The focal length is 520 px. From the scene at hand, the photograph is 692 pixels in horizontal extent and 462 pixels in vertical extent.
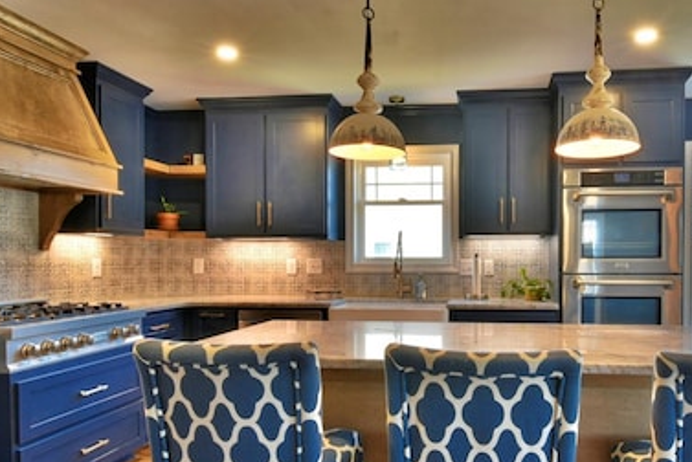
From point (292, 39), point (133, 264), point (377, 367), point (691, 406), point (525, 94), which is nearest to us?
point (691, 406)

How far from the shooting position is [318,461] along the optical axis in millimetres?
1379

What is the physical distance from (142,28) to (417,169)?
83.4 inches

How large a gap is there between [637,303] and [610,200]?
2.34ft

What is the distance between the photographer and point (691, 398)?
1115 millimetres

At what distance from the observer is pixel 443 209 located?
4231 millimetres

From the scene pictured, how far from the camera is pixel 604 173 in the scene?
10.8ft

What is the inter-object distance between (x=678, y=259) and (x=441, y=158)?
193 centimetres

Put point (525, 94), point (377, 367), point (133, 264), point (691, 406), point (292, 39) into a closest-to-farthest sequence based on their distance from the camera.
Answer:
point (691, 406), point (377, 367), point (292, 39), point (525, 94), point (133, 264)

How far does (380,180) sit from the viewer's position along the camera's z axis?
4393 millimetres

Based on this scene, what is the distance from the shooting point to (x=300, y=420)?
137 centimetres

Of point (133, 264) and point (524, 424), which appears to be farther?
point (133, 264)

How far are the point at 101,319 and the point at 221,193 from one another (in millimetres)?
1503

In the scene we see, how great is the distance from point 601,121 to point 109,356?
113 inches

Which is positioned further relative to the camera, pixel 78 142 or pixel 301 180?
pixel 301 180

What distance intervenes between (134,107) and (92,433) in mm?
2285

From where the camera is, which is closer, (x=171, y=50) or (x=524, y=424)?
(x=524, y=424)

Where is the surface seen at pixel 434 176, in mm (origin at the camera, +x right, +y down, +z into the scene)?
(748, -438, 4273)

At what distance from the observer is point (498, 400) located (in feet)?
4.12

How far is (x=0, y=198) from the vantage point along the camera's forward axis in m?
3.54

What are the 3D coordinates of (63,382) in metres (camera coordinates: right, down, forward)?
(-1.39, 0.78, 2.85)

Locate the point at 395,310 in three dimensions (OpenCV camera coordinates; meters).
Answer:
(0.37, 0.58, 3.69)

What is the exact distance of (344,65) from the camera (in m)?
3.48
